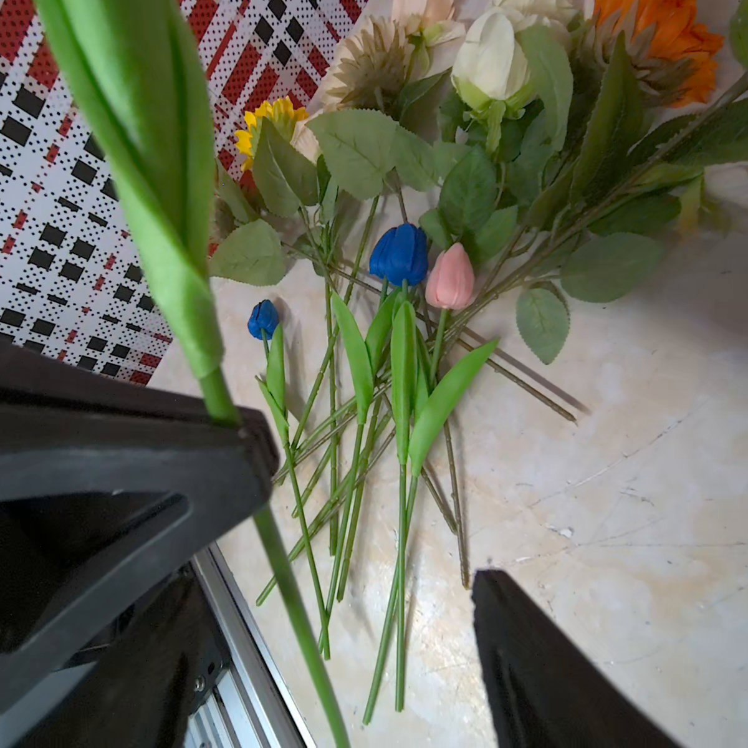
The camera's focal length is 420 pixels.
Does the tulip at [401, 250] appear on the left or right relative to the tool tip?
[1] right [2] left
1
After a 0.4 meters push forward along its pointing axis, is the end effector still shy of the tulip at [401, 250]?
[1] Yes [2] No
2
